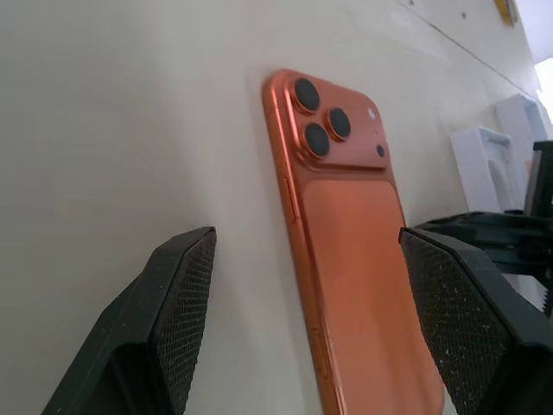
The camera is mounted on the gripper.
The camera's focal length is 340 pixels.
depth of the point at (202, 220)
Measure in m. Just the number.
0.102

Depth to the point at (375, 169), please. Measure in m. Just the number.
0.158

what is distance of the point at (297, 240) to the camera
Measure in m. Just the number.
0.121

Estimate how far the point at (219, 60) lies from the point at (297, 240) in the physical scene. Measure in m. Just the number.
0.069

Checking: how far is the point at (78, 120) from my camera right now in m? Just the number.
0.085

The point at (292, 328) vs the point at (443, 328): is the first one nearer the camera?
no

